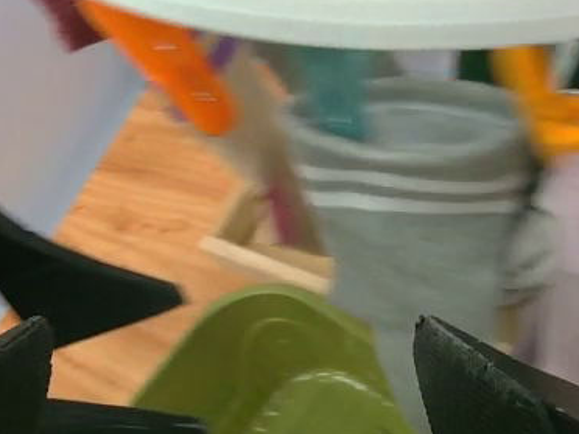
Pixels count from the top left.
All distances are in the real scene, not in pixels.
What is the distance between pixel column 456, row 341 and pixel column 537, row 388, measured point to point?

2.7cm

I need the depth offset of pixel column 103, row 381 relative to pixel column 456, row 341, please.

52.0cm

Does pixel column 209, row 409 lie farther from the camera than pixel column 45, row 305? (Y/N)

Y

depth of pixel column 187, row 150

78.9cm

